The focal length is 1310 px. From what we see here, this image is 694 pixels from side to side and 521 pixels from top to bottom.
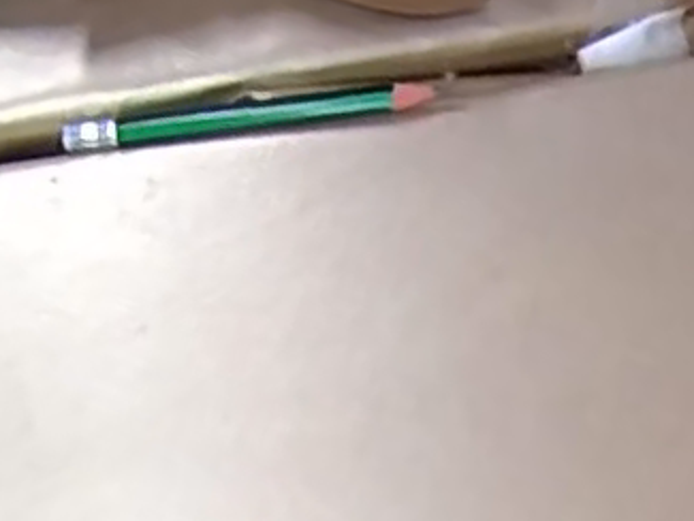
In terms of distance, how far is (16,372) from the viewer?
326 millimetres

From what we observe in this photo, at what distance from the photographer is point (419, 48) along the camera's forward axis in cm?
35.2

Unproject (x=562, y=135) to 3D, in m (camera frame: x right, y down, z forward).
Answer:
(0.056, -0.033, 0.338)

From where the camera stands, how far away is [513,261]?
0.329m

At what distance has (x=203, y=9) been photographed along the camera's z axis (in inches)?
14.07

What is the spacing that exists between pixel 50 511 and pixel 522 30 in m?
0.173

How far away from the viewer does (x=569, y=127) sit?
0.339m

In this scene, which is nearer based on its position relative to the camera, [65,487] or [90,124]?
[65,487]

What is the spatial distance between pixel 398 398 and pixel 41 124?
122mm

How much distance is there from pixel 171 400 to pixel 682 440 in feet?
0.402

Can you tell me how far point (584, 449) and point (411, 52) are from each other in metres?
0.117

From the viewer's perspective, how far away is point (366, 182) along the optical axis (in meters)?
0.337

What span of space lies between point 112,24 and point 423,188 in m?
0.098

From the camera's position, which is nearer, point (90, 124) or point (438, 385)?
point (438, 385)

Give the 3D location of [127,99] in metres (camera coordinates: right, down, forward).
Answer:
(-0.059, -0.043, 0.353)

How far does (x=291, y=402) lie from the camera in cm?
31.7

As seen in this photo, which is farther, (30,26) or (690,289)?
(30,26)

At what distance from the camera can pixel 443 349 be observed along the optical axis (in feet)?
1.051

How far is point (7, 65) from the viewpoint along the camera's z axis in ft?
1.173

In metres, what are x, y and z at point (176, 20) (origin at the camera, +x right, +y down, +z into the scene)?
(-0.047, -0.066, 0.358)

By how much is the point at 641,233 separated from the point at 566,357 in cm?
3.8
